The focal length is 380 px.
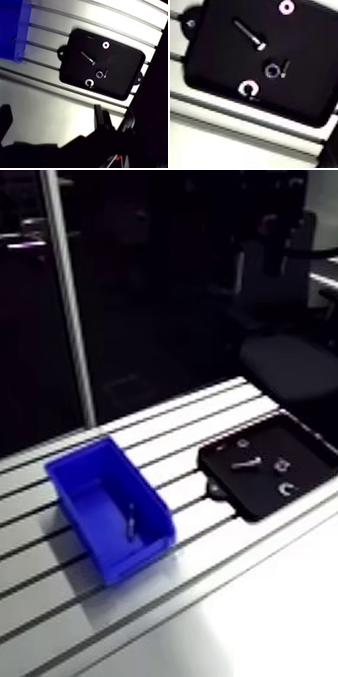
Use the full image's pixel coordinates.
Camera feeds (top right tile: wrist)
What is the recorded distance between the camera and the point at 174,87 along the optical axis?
0.48 meters

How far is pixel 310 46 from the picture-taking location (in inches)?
18.52

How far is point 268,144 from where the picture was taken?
52.2 centimetres

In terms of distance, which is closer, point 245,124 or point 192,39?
point 192,39

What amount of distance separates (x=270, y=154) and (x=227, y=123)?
75mm

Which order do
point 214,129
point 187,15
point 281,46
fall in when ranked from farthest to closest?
point 214,129, point 281,46, point 187,15

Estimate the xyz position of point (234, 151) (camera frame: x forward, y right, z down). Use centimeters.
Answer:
(51.3, -2.6, 9.2)

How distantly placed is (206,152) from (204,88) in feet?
0.32

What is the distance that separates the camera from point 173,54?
464 mm

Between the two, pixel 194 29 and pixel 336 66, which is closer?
pixel 194 29

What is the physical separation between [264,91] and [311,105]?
6.9cm

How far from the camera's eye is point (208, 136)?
0.50 m

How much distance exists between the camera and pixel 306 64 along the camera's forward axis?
480 mm

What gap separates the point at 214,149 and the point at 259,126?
0.07 meters

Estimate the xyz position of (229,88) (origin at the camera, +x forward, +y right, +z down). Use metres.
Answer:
(0.480, -0.031, 0.006)

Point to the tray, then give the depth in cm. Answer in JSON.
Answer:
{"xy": [316, 36], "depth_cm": 46.7}

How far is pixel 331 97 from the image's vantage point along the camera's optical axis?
501 mm

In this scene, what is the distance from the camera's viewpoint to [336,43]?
0.47 m
